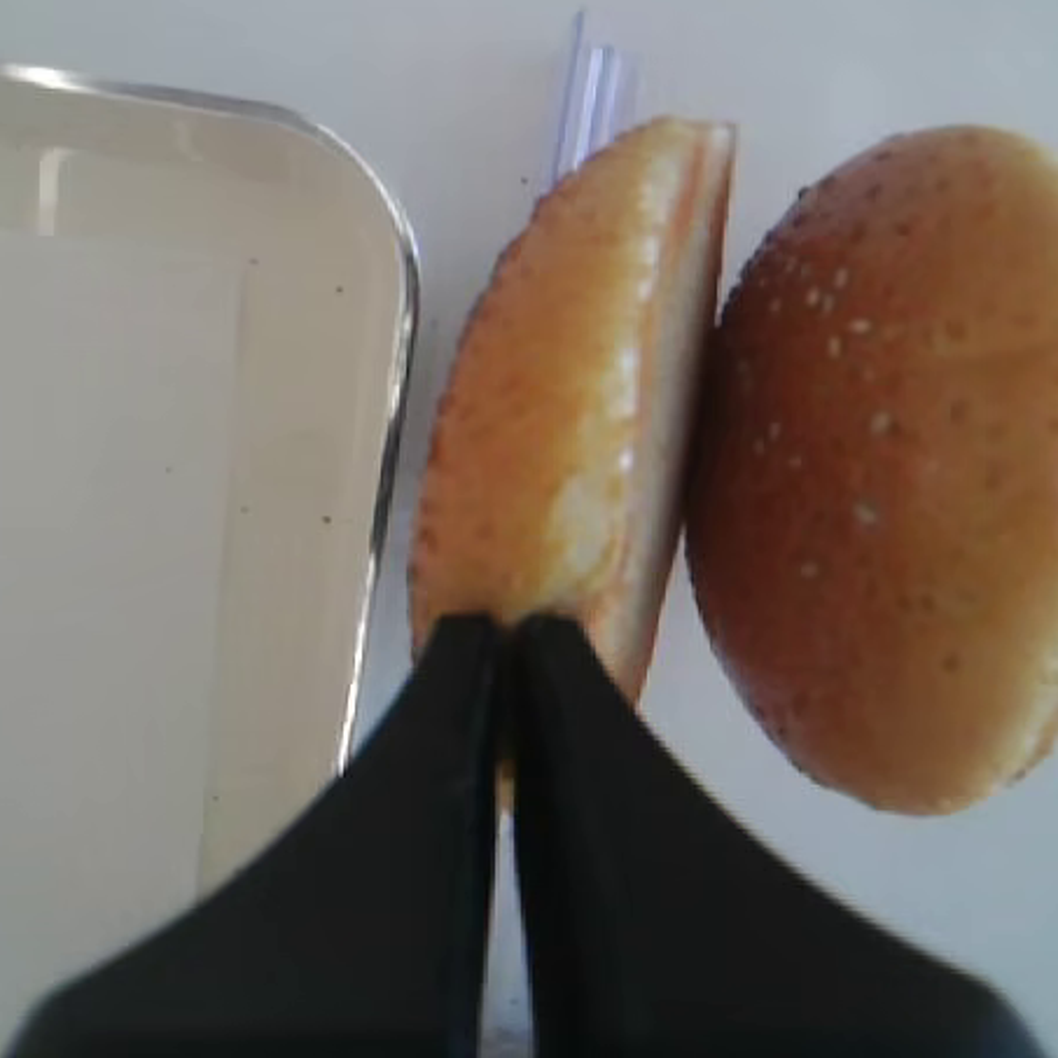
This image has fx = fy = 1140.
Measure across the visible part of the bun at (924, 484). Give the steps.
Actual size: about 8.5 cm
Endpoints: (862, 798), (995, 132)
Size in the image = sqrt((995 - 862)^2 + (798 - 132)^2) = 679 px
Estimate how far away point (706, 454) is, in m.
0.162
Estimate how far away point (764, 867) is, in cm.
7.3
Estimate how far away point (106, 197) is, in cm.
20.8
